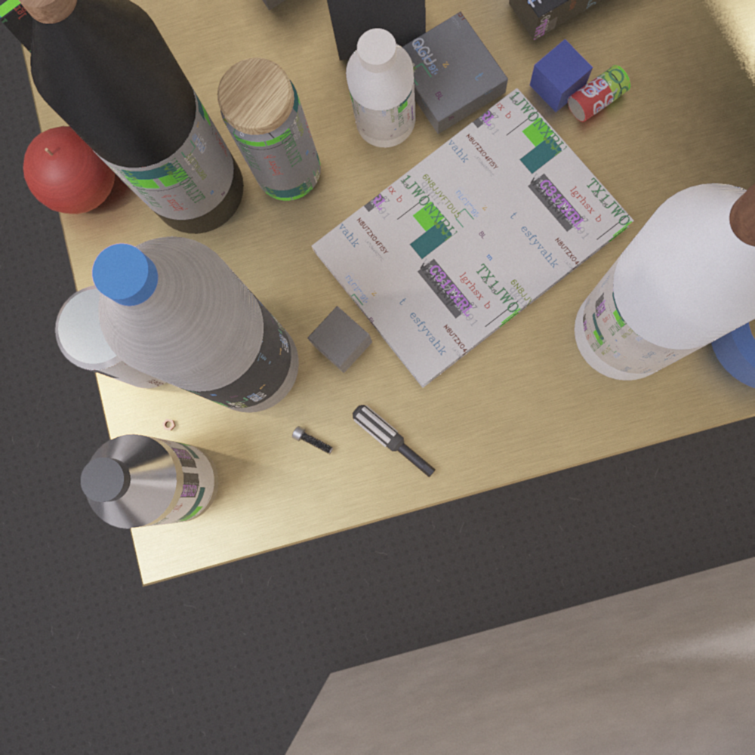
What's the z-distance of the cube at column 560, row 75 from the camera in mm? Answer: 716
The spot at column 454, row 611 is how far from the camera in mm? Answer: 1540
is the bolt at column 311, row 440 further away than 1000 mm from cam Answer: No.
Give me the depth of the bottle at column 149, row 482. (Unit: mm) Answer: 583
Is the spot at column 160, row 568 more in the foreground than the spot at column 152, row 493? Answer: No.
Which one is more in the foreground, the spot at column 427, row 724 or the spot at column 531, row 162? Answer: spot at column 531, row 162
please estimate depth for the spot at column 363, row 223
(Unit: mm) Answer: 728
